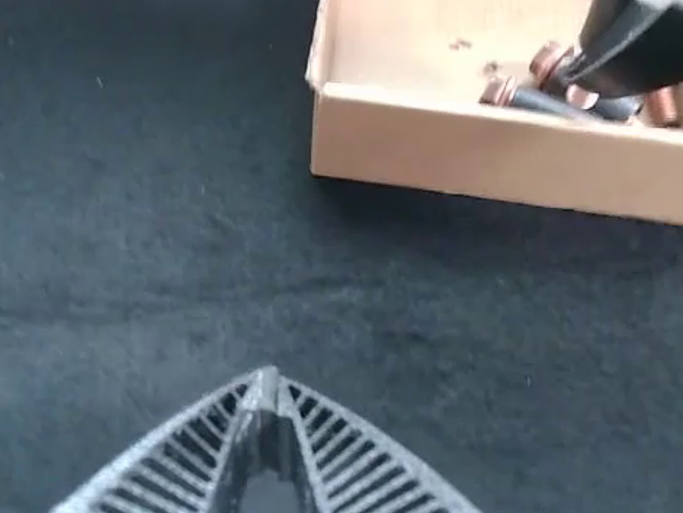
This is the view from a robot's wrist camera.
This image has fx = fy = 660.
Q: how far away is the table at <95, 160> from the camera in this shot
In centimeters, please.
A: Maybe 22.1 cm.
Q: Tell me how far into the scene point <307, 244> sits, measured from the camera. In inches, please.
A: Somewhere near 8.6 in.
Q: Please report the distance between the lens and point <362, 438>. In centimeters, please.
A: Somewhere near 10.5 cm.
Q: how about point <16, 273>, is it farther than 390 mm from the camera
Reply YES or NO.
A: NO.
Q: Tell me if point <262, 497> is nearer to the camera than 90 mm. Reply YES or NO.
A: NO.
